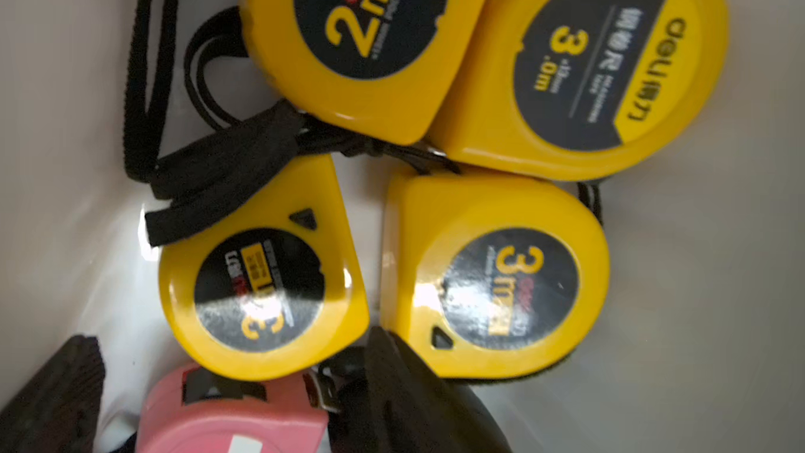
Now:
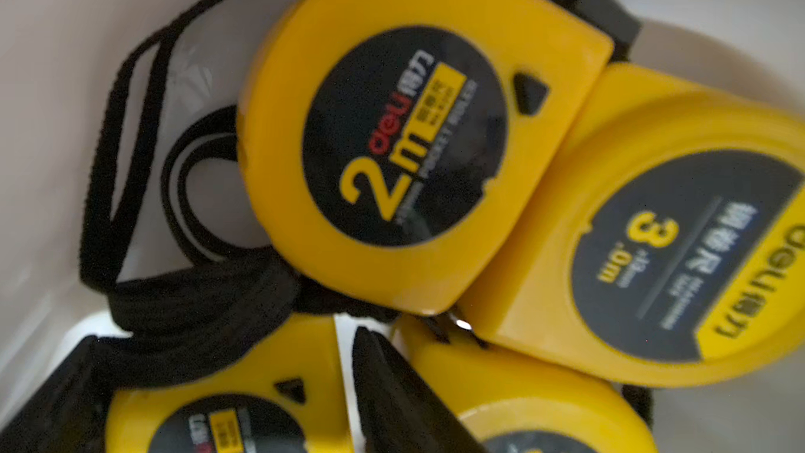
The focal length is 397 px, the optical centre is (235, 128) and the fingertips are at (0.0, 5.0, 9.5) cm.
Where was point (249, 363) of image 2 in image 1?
[268, 198]
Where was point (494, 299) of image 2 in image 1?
[457, 122]
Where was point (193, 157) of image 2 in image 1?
[206, 53]
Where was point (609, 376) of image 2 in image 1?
[556, 174]
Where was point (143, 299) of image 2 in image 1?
[178, 168]
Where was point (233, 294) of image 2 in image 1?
[251, 136]
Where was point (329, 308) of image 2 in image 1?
[327, 148]
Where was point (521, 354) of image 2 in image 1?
[486, 169]
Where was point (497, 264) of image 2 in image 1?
[456, 88]
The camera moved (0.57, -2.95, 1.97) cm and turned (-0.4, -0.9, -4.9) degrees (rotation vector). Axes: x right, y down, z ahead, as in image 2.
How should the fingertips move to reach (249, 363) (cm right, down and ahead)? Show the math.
Same point in image 1: (268, 198)
Lens distortion: small
With the camera's turn undone = (268, 198) rotated by (0.4, 0.9, 4.9) degrees = (268, 198)
Disparity in y = 198 - 363 = -165 px
Pixels from centre = 198 - 128 = 70 px
Depth = (focal length · move down - pixels from centre · move ahead) / disparity = (397 · (-2.95) - 70 · 1.97) / (-165) = (-1171.15 - 137.9) / (-165) = -1309.05 / (-165) = 7.9 cm
Right of the camera ≈ 0.3 cm
Down from the camera ≈ 4.4 cm
From the fingertips = (right, down, depth) - fingertips = (0.3, 4.4, 7.9) - (0.0, 5.0, 9.5) = (0.3, -0.6, -1.6) cm
Between the fingers? maybe
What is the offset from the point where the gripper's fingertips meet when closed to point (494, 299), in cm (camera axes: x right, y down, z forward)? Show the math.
Same point in image 1: (457, 122)
Lens distortion: small
With the camera's turn undone = (457, 122) rotated by (0.4, 0.9, 4.9) degrees = (465, 139)
Disparity in y = 139 - 299 = -160 px
Pixels from centre = 139 - 128 = 11 px
Depth = (focal length · move down - pixels from centre · move ahead) / disparity = (397 · (-2.95) - 11 · 1.97) / (-160) = (-1171.15 - 21.67) / (-160) = -1192.82 / (-160) = 7.5 cm
Right of the camera ≈ 4.9 cm
Down from the camera ≈ 3.0 cm
From the fingertips = (right, down, depth) - fingertips = (4.9, 3.0, 7.5) - (0.0, 5.0, 9.5) = (4.9, -2.0, -2.0) cm
Between the fingers? no
